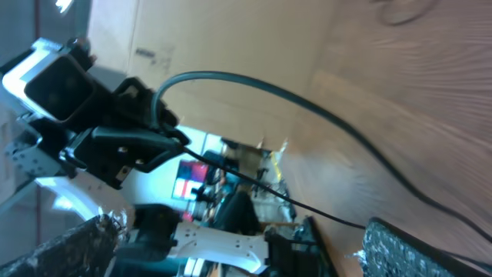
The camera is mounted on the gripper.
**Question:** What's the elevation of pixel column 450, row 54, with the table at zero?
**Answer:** about 0.0 inches

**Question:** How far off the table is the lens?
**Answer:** about 14.3 inches

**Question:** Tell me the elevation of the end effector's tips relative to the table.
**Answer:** about 13.3 inches

